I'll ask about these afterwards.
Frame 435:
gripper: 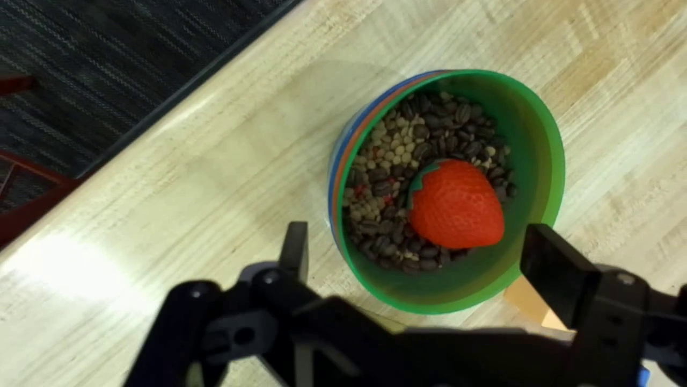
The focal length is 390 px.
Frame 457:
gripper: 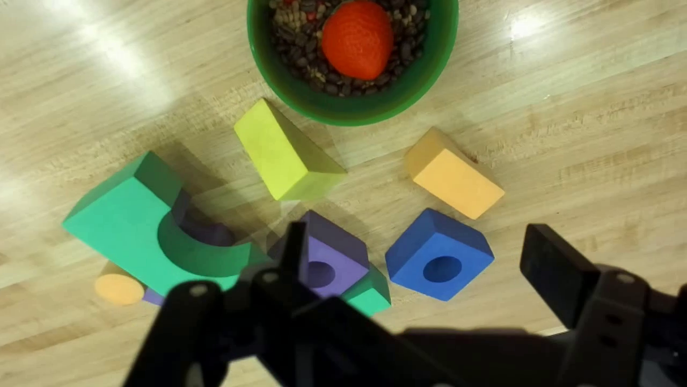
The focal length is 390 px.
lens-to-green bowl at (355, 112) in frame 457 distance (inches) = 10.5
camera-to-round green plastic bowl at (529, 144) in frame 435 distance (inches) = 8.5
